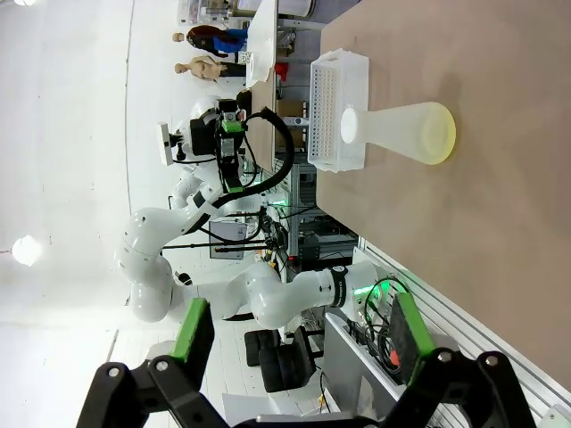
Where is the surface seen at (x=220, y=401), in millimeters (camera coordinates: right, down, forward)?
(-608, 1648, 2561)

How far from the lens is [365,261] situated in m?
1.003

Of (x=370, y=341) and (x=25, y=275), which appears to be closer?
(x=370, y=341)

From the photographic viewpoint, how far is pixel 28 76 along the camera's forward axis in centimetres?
294.3

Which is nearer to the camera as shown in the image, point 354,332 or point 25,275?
point 354,332

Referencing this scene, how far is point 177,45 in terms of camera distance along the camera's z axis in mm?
3434

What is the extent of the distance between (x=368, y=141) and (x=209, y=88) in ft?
11.526

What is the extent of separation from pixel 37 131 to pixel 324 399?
14.291 feet

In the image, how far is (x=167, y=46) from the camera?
3.401 m

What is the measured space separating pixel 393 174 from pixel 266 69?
1.302m

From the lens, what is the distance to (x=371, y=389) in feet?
2.878

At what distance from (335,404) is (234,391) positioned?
1.907m

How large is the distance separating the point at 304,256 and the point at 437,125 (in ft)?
5.910

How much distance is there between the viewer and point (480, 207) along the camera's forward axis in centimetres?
41.3

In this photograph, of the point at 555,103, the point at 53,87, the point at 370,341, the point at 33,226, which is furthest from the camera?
the point at 33,226

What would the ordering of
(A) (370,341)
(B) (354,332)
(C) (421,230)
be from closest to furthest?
(C) (421,230) < (A) (370,341) < (B) (354,332)

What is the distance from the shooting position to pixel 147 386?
0.293 feet

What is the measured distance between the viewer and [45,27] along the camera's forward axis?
282.3 centimetres

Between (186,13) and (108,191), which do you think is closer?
(186,13)

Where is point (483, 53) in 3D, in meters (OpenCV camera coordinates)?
(0.279, -0.238, 0.363)

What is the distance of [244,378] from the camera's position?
115.40 inches

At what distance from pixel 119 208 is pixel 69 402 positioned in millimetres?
2460

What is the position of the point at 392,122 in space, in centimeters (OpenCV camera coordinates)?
(19.4, -18.0, 56.9)
